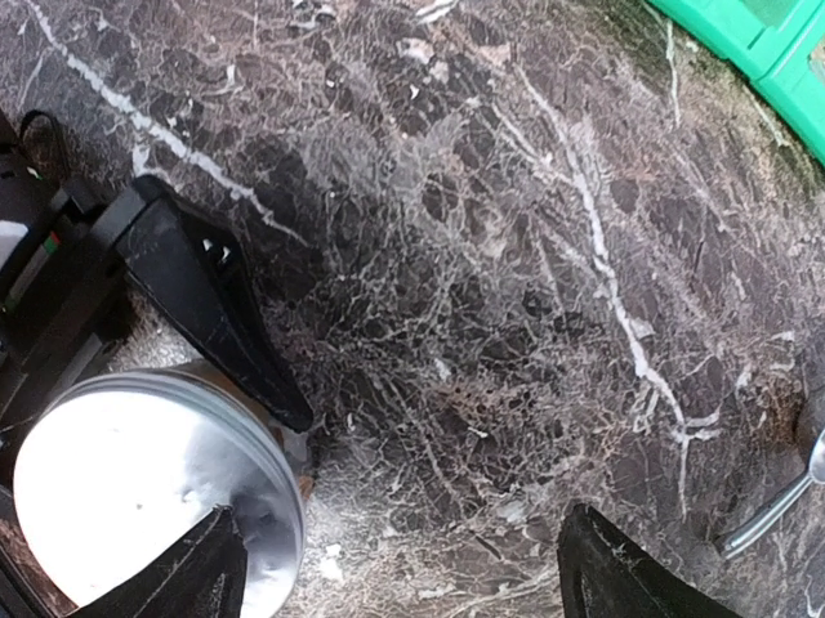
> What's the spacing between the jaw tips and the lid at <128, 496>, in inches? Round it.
3
